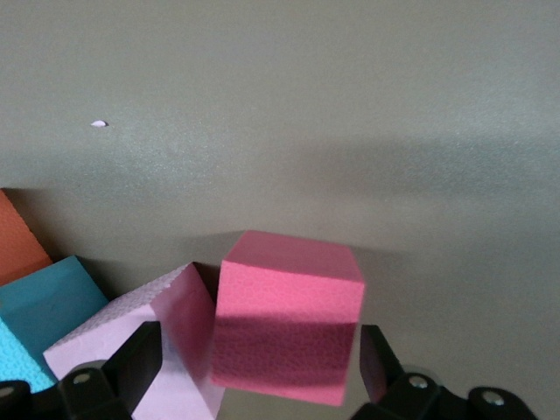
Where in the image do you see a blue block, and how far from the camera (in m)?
(39,306), 0.173 m

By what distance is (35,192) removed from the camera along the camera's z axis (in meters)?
0.206

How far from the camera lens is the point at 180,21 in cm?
18.5

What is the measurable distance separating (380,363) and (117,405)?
0.275ft

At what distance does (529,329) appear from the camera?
20.0 centimetres

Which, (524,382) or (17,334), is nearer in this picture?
(17,334)

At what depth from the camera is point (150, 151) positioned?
0.647ft

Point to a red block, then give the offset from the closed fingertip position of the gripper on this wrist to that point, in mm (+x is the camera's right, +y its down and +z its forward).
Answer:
[289, 319], offset (13, -17, -20)

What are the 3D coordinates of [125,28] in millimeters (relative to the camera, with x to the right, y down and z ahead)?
(-88, -103, 187)

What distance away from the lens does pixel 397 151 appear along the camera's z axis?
18.9 centimetres

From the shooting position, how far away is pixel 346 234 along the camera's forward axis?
0.648 ft

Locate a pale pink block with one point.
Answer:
(105, 350)

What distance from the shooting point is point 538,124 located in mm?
182

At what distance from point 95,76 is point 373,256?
0.626 ft

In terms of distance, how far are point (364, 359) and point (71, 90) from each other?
21.2cm

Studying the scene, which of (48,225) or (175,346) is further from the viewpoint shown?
(48,225)

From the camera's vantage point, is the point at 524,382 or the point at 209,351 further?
the point at 524,382

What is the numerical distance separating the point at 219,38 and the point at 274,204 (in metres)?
0.096

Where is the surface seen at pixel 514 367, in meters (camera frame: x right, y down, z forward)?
(0.141, 0.094, 0.205)

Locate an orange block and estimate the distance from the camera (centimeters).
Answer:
(16, 249), 19.6 centimeters

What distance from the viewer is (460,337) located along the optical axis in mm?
203
